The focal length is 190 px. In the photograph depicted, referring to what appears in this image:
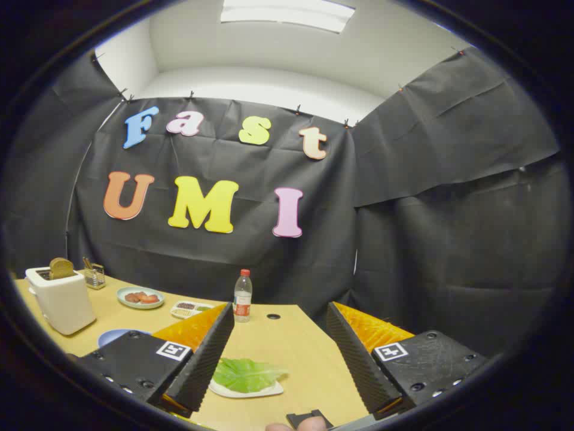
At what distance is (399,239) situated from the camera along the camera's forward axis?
0.790m

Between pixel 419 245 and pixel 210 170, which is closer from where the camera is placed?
pixel 419 245

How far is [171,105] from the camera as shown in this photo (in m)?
0.940

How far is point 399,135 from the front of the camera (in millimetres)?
802

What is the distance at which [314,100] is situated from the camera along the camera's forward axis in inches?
52.72

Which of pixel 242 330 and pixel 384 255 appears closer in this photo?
pixel 242 330

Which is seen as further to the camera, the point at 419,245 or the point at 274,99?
the point at 274,99

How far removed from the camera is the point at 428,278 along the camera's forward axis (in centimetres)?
56.9

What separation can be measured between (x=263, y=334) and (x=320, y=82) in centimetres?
221.3

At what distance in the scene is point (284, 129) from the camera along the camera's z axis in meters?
1.178

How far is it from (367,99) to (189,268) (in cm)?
228.9

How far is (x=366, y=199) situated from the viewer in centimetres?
107.3

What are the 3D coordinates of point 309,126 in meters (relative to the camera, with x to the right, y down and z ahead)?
(0.157, -0.724, 1.228)

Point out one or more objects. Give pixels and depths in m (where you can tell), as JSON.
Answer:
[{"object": "square black-and-white marker tag", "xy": [174, 350]}, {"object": "bottle", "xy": [242, 299], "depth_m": 0.587}]

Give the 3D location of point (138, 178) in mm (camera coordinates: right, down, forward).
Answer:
(-864, -254, 849)

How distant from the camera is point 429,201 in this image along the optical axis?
0.639 m

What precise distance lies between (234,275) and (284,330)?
50.7 cm

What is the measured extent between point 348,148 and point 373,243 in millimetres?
781
